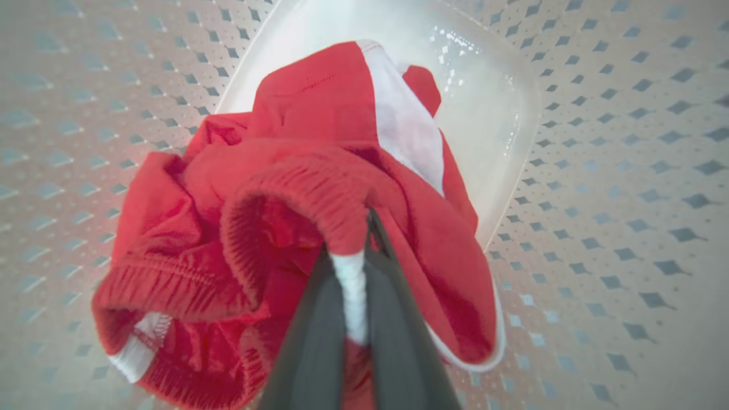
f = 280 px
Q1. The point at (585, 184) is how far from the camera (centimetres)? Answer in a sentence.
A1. Looking through the camera, the point at (585, 184) is about 12.4 cm away.

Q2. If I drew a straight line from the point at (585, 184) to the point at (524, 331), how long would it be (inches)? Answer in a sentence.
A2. Measured in 3D, the distance from the point at (585, 184) to the point at (524, 331) is 2.8 in.

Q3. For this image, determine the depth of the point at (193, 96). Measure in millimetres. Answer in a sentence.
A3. The point at (193, 96) appears at a camera distance of 158 mm.

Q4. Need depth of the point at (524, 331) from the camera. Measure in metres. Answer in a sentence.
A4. The camera is separated from the point at (524, 331) by 0.122 m.

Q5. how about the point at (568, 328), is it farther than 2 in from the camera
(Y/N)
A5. Y

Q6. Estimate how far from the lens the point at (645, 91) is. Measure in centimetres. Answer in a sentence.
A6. The camera sees the point at (645, 91) at a depth of 10.8 cm.

